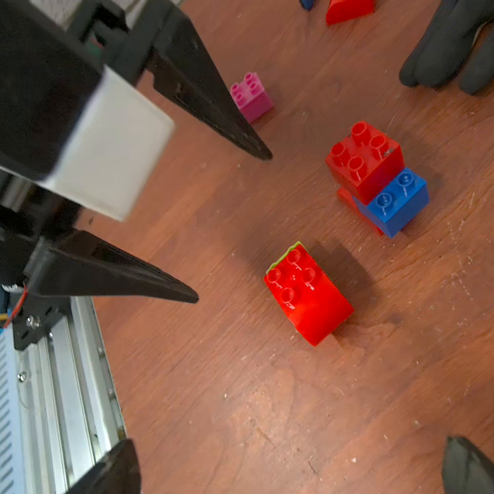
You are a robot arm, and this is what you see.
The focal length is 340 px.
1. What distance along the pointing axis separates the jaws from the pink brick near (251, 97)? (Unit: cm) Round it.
Still 28 cm.
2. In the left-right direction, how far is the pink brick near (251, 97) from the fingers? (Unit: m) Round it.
About 0.04 m left, I think.
